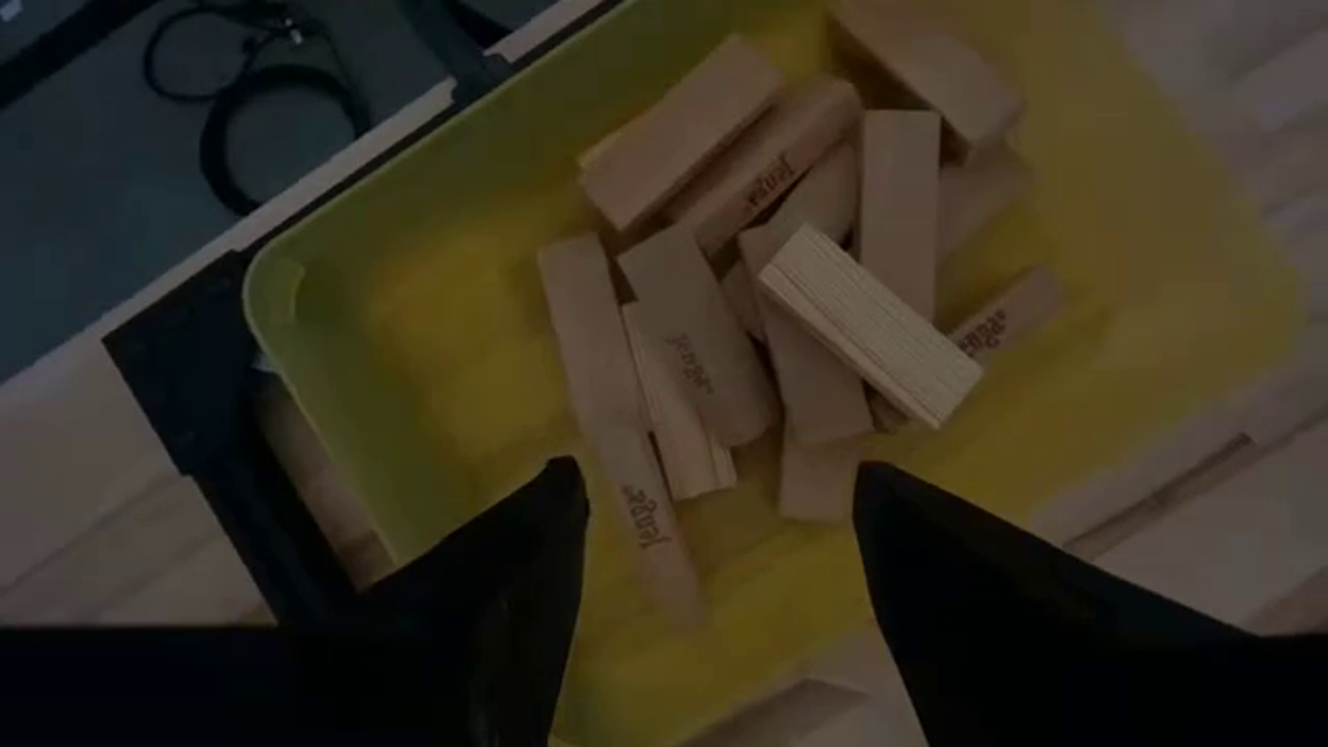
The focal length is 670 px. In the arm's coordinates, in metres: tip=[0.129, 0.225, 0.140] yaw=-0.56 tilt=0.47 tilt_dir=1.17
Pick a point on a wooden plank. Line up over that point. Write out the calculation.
Wooden plank: at (694, 455)
Going straight down, the gripper lands at: (728, 475)
Offset right in the picture ≈ -0.012 m
Offset up in the picture ≈ 0.006 m
Picture right, in the arm's axes = (cos(yaw), sin(yaw)) = (cos(-0.56), sin(-0.56)) = (0.847, -0.531)
Picture up, in the arm's axes = (-sin(yaw), cos(yaw)) = (0.531, 0.847)
Move = offset right × picture right + offset up × picture up = -0.012 × (0.847, -0.531) + 0.006 × (0.531, 0.847) = (-0.007, 0.011) m
Goal = tip + move = (0.129, 0.225) + (-0.007, 0.011) = (0.122, 0.236) m
Length of the move = √((-0.007)² + 0.011²) = 0.013 m
Lined up before moving (within 0.02 m)? 0.013 < 0.02, so yes
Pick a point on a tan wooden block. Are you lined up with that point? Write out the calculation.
Tan wooden block: at (781, 146)
Going straight down, the gripper lands at: (728, 475)
Offset right in the picture ≈ 0.019 m
Offset up in the picture ≈ 0.110 m
Picture right, in the arm's axes = (cos(yaw), sin(yaw)) = (cos(-0.56), sin(-0.56)) = (0.847, -0.531)
Picture up, in the arm's axes = (-sin(yaw), cos(yaw)) = (0.531, 0.847)
Move = offset right × picture right + offset up × picture up = 0.019 × (0.847, -0.531) + 0.110 × (0.531, 0.847) = (0.075, 0.083) m
Goal = tip + move = (0.129, 0.225) + (0.075, 0.083) = (0.204, 0.308) m
Length of the move = √(0.075² + 0.083²) = 0.112 m
Lined up (within 0.02 m)? 0.112 ≥ 0.02, so no
